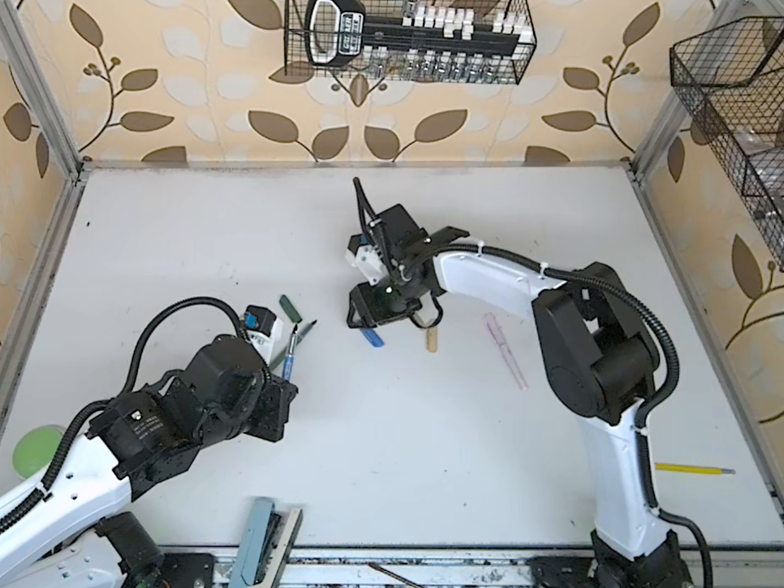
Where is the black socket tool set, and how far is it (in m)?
(338, 29), 0.848 m
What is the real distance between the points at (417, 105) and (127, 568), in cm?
87.4
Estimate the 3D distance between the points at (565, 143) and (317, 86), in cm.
51.9
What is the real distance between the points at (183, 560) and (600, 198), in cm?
97.3
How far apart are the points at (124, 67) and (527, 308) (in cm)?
83.9
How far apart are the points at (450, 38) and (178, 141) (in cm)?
61.4
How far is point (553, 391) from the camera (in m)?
0.61
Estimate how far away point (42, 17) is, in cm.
101.2
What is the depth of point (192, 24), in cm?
102.1
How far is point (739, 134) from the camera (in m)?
0.83
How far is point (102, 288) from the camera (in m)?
1.05
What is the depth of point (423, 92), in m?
1.13
